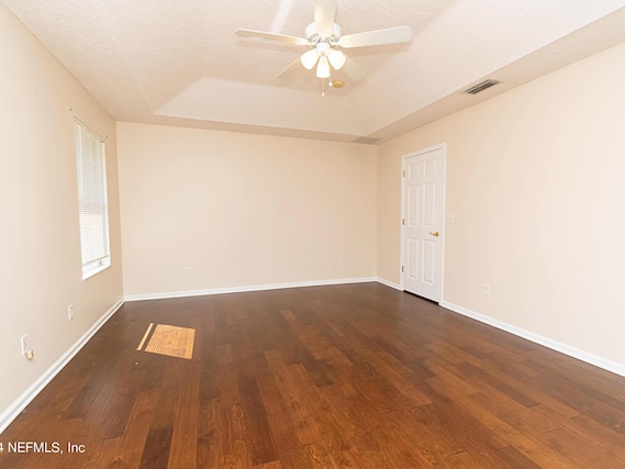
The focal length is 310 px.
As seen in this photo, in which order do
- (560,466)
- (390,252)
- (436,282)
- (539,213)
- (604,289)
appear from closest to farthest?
(560,466) → (604,289) → (539,213) → (436,282) → (390,252)

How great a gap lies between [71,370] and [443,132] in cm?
462

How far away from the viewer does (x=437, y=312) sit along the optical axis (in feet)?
12.7

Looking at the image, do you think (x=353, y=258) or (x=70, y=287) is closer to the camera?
(x=70, y=287)

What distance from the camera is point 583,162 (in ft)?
8.49

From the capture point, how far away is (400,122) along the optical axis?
4289mm

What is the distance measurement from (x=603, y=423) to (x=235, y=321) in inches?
123

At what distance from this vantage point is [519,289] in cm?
315

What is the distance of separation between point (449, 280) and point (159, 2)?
408cm

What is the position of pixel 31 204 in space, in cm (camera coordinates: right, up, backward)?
(-194, 21, -216)

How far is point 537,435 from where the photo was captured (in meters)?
1.69

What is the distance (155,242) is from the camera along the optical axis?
14.9 feet

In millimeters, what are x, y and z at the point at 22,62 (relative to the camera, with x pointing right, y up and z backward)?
(-1951, 1162, -2113)

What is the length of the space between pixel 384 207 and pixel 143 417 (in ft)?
14.9

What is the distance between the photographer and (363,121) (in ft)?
15.5

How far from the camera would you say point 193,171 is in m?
4.64

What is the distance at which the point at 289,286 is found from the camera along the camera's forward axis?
205 inches

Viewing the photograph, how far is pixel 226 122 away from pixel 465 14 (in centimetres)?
304

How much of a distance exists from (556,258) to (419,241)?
1925mm

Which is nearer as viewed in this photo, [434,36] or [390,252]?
[434,36]

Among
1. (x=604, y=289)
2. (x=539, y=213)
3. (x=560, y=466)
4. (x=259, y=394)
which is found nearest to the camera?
(x=560, y=466)

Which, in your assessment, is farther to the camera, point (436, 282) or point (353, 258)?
point (353, 258)

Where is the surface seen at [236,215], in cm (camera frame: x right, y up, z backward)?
(-118, 29, -488)
